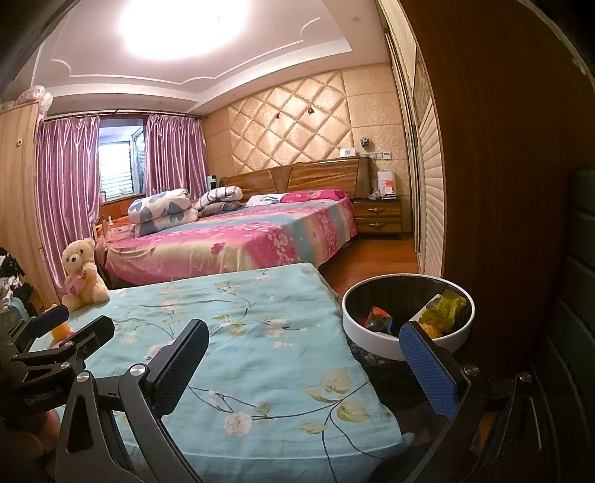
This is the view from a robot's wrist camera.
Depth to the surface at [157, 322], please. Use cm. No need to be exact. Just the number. 37
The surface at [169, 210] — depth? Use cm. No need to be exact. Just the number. 157
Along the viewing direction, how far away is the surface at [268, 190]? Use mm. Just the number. 2656
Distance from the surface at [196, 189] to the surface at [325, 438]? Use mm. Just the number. 3246
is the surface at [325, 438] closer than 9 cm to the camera No
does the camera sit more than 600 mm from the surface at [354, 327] No
